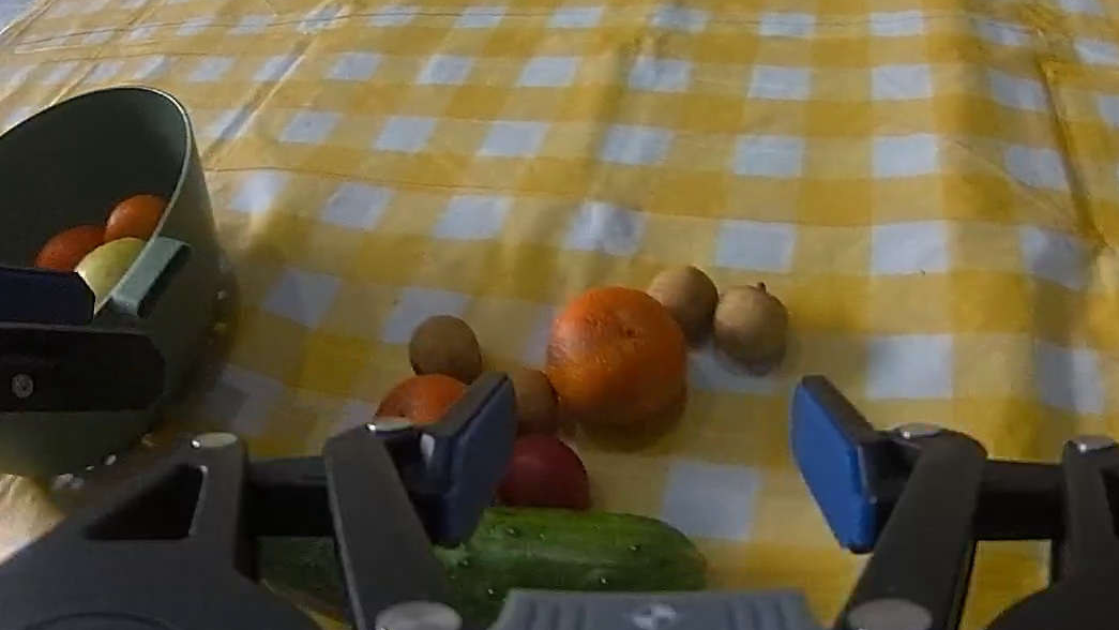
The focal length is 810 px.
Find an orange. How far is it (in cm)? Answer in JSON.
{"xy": [617, 347], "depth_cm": 25.0}
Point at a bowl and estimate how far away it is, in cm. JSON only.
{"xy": [76, 159], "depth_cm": 33.5}
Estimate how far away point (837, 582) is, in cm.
21.8
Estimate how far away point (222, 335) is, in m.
0.31
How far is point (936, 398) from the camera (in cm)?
25.9
